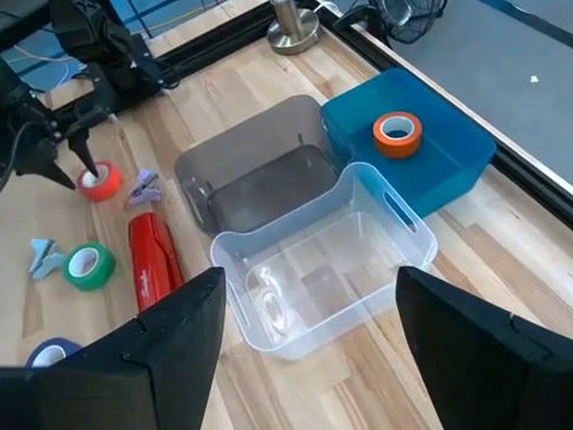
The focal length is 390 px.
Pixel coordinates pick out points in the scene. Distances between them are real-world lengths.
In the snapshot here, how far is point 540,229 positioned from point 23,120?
605 millimetres

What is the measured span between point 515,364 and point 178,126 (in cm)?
64.7

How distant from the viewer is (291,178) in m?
0.534

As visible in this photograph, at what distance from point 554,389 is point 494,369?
0.012m

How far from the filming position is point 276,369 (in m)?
0.402

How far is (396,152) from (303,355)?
27.9 cm

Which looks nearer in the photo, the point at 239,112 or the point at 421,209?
the point at 421,209

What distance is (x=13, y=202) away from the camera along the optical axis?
2.065 ft

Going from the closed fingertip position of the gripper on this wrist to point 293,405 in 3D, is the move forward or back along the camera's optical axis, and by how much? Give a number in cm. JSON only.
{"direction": "forward", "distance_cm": 27.1}

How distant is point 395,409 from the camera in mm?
361

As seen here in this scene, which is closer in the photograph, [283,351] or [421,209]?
[283,351]

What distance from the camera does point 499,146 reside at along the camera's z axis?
0.469m

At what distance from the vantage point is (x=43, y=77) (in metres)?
2.479

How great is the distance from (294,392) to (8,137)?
0.439m

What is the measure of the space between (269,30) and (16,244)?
0.557 m

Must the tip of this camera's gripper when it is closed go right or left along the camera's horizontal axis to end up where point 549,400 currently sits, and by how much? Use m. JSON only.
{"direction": "right", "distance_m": 0.029}

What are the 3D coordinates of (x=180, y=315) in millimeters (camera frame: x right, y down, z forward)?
(-20, 19, 74)

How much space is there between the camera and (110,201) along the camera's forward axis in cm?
58.4

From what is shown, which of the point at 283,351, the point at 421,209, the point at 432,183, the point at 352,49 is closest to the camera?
the point at 283,351

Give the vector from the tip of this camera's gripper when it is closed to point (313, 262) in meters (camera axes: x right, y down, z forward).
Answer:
(0.023, 0.038, 0.350)

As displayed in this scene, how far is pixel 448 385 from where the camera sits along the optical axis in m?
0.081

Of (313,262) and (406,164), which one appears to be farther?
(406,164)

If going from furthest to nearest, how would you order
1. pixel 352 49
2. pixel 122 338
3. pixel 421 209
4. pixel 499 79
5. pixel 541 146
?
pixel 499 79 → pixel 541 146 → pixel 352 49 → pixel 421 209 → pixel 122 338

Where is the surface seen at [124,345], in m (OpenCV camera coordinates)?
(-0.027, 0.021, 0.062)

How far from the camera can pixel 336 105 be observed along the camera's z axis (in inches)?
20.07

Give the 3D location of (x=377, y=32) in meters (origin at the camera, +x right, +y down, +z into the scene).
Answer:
(0.160, -0.321, 0.677)

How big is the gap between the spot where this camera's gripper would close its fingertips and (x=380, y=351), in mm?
318
